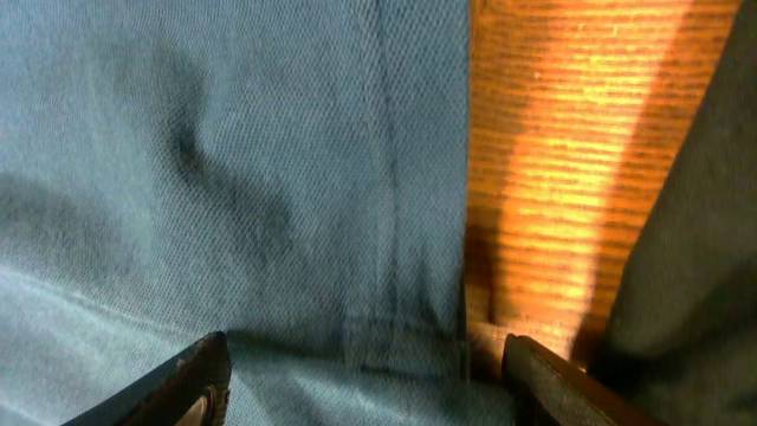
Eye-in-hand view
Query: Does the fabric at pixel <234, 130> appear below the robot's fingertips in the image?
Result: no
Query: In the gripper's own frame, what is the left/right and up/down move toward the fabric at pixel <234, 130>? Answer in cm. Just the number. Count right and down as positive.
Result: (-3.7, -4.9)
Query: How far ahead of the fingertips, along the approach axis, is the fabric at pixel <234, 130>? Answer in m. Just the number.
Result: 0.029
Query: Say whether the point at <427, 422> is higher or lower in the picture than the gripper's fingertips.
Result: lower
